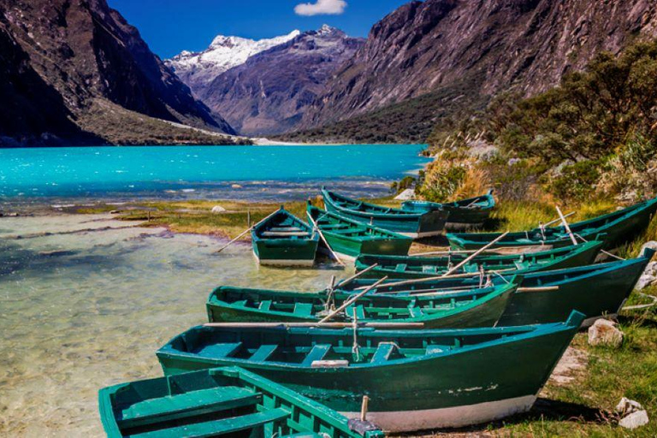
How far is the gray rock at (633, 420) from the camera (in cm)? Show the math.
Endpoints: (618, 425), (647, 415)
Physical size ~ 37.4 cm
Size in the image = sqrt((647 - 618)**2 + (425 - 415)**2) = 31 px
Focal length ~ 500 px
Depth = focal length * physical size / size in the image = 500 * 37.4 / 31 = 603.2 cm
